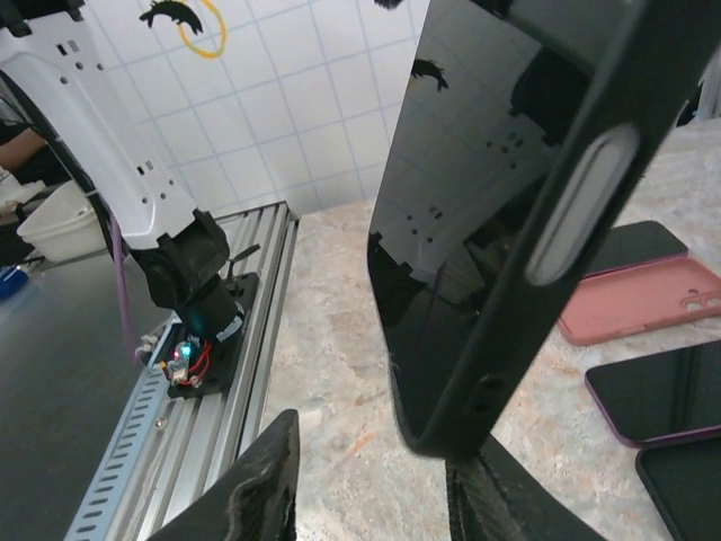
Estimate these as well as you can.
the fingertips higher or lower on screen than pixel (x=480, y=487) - Higher.
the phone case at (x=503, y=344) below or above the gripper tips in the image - Above.
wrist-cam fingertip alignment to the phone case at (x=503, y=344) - 1.7 centimetres to the right and 3.8 centimetres up.
